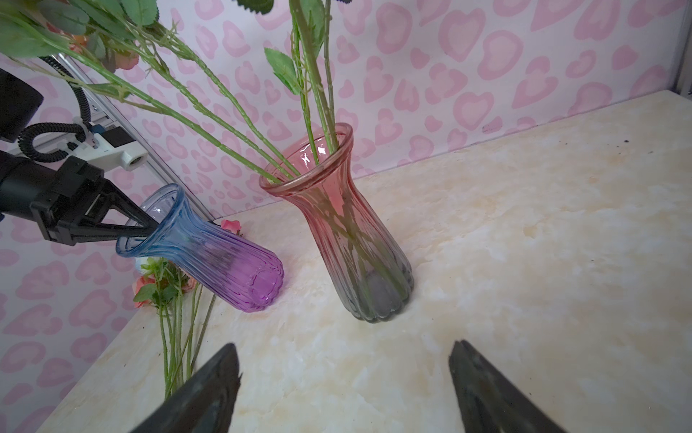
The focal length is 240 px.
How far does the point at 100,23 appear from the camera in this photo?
21.1 centimetres

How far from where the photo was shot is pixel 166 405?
0.213ft

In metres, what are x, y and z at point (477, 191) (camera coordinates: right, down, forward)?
(0.224, -0.042, 0.405)

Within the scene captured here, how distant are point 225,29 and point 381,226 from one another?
54.3 centimetres

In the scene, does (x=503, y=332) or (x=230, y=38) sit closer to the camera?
(x=503, y=332)

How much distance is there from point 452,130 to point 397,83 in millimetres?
153

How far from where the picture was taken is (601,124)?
388mm

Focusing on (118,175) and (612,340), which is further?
(118,175)

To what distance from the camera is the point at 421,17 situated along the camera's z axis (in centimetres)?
42.6

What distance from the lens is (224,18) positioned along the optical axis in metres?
0.51

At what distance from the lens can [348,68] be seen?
0.50m

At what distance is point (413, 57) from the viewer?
465mm

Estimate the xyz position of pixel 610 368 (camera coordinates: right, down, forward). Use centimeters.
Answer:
(21.9, 11.5, 19.8)

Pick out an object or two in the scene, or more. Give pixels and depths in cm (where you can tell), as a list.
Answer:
- blue-to-purple glass vase (210, 255)
- red-to-grey vase (356, 240): 25.5 cm

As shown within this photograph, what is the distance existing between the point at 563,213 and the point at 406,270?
21.6cm

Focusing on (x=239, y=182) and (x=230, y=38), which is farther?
(x=239, y=182)

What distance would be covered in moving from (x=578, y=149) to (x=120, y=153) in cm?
66.7

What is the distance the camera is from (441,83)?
1.575ft
